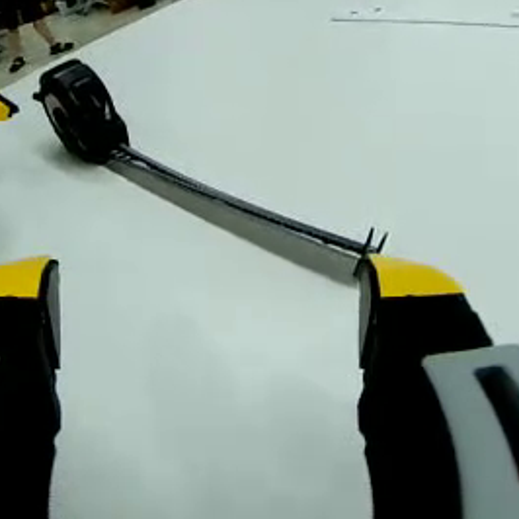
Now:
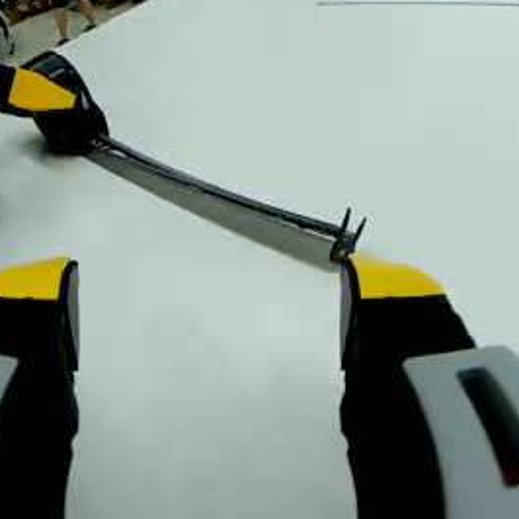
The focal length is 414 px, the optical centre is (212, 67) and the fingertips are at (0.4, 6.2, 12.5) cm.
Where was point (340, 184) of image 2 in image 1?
[359, 201]
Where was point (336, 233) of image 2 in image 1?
[360, 249]
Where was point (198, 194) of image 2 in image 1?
[221, 207]
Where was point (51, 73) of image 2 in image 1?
[76, 82]
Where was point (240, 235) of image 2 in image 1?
[263, 248]
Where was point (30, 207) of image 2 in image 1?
[45, 214]
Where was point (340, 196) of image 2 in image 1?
[360, 212]
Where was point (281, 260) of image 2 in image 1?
[304, 274]
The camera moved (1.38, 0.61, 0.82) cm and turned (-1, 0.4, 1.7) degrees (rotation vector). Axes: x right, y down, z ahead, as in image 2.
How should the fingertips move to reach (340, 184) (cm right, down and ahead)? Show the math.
In image 1: (359, 201)
Lens distortion: too large to triangulate
Estimated depth ~ 23.0 cm
Right of the camera ~ 7.6 cm
Down from the camera ~ 6.9 cm
Offset = (right, down, depth) - fingertips = (7.6, 6.9, 23.0) - (0.4, 6.2, 12.5) = (7.2, 0.7, 10.5) cm
Would closing now pinch that exact spot? no
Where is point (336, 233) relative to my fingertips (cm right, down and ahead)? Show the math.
In image 1: (360, 249)
Lens distortion: too large to triangulate
Estimated depth ~ 17.9 cm
Right of the camera ~ 5.9 cm
Down from the camera ~ 7.9 cm
Offset = (right, down, depth) - fingertips = (5.9, 7.9, 17.9) - (0.4, 6.2, 12.5) = (5.5, 1.7, 5.4) cm
Would closing now pinch that exact spot? no
